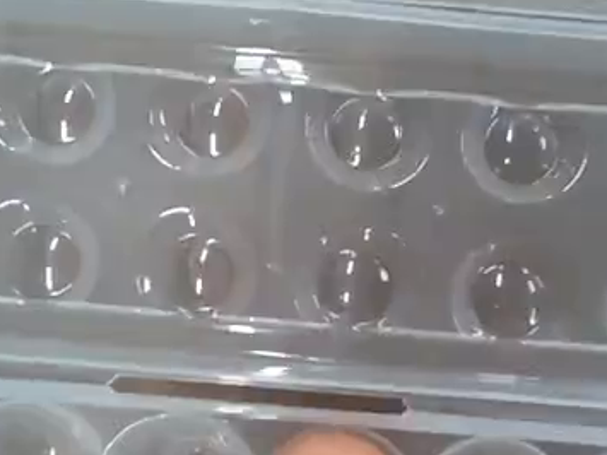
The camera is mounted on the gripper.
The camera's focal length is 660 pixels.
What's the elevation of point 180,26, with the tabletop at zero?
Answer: About 0.0 cm
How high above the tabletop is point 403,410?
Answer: About 2.2 cm
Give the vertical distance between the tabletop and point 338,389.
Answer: About 2.2 cm
